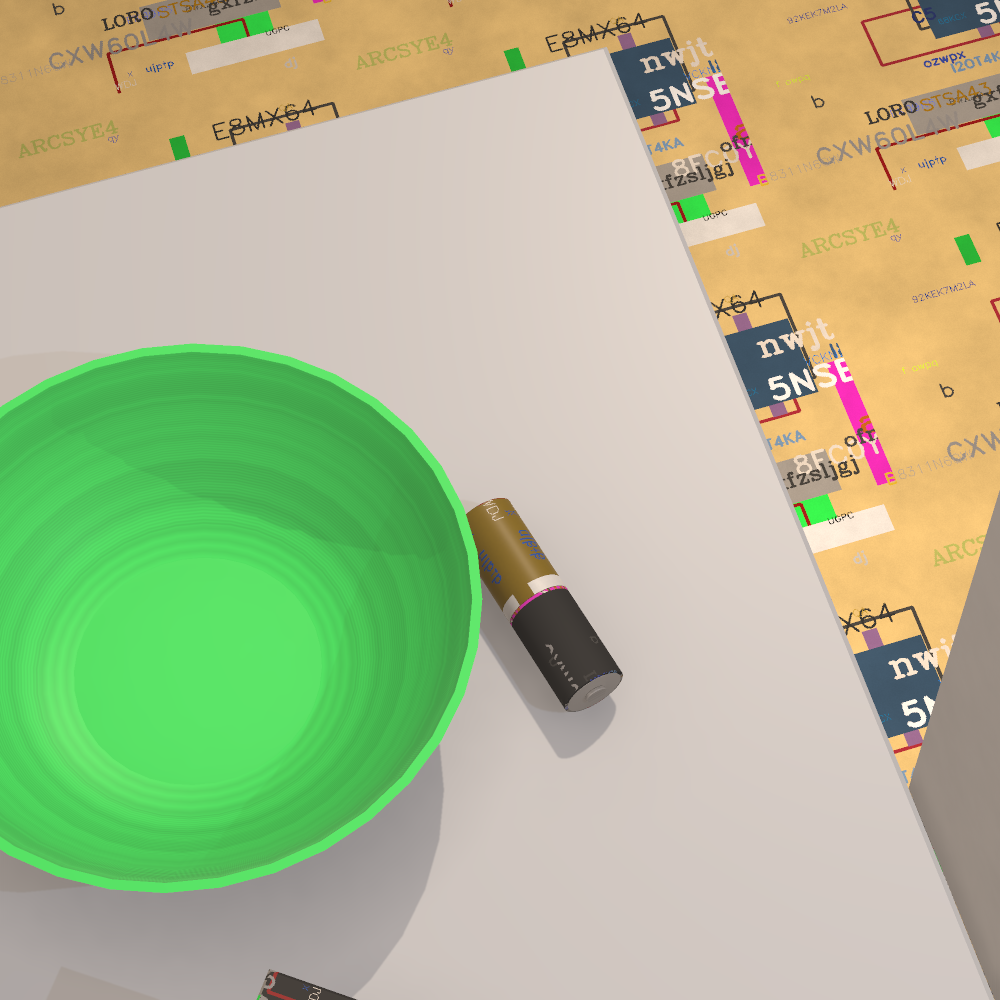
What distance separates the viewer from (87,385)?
2.800ft

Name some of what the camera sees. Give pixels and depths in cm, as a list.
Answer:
- battery (541, 608): 84.4 cm

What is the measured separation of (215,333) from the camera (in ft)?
3.006

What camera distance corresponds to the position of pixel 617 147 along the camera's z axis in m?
0.948

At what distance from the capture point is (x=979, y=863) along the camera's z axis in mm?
1687

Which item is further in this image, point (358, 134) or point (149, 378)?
point (358, 134)

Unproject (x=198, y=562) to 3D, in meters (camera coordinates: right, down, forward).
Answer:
(-0.096, 0.020, 0.872)

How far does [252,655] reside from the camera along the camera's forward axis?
2.810 feet

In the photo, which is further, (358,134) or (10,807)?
(358,134)

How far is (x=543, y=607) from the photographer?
84.4cm

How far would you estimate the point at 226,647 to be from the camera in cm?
85.8

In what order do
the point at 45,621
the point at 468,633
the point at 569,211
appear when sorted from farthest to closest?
the point at 569,211, the point at 45,621, the point at 468,633

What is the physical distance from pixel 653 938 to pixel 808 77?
53.35 inches

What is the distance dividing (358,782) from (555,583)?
0.090 meters

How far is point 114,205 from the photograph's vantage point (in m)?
0.941

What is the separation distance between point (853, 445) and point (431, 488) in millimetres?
1130

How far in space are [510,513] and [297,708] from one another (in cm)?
9.1

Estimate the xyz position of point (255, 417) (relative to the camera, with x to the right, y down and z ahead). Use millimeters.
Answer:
(-77, -26, 864)
